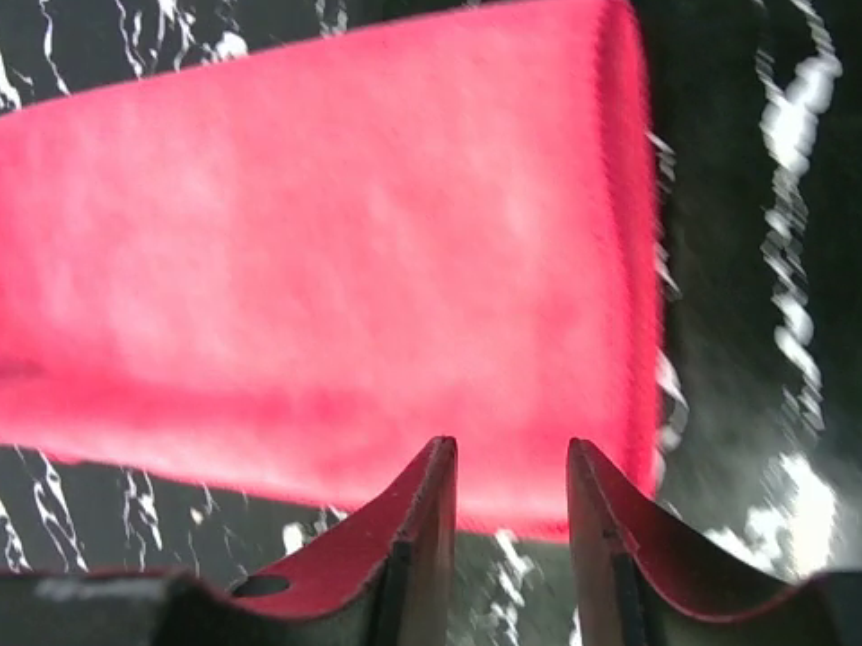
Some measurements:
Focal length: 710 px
What's the distance between the gripper's fingertips and the red cloth seen at x=273, y=268?
1. 7.5cm
2. 13.4cm
3. 4.2cm
2. 13.4cm
